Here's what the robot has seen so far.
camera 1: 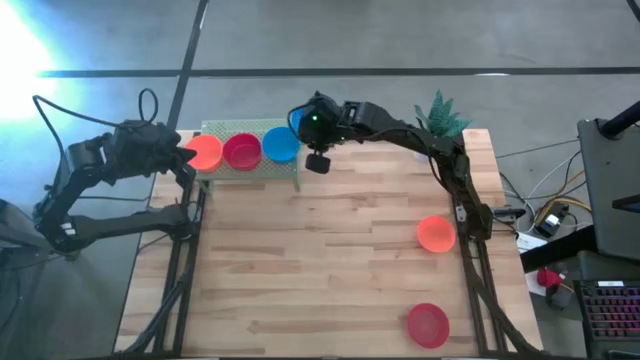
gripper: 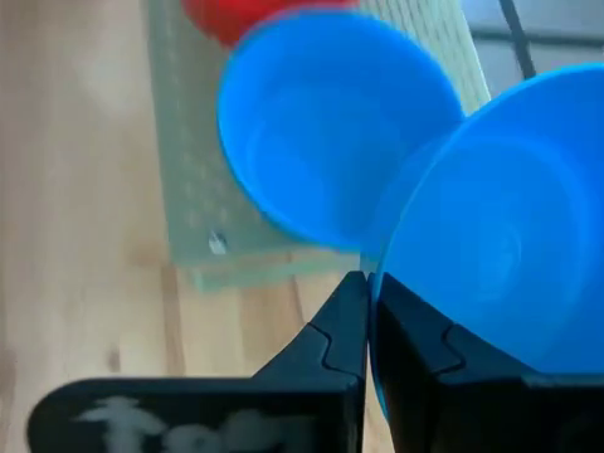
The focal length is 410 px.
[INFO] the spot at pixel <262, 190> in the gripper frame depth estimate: 18 centimeters
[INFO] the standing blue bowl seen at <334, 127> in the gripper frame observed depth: 21 centimeters
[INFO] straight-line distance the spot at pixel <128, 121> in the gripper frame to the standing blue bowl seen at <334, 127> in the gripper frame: 23 centimeters
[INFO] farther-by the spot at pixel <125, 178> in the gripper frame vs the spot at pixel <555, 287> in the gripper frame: 20 centimeters
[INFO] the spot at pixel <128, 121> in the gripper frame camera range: 36 centimeters
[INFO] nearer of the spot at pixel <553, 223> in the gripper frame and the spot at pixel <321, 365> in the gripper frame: the spot at pixel <321, 365> in the gripper frame
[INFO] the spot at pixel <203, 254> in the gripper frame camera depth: 21 centimeters
